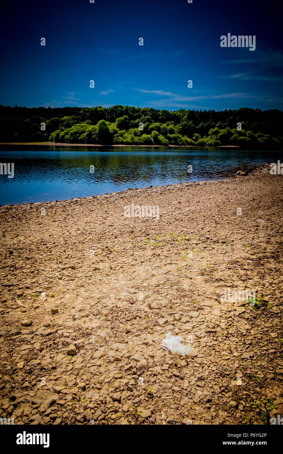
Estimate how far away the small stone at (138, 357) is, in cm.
402.0
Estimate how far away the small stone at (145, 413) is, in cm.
313.1
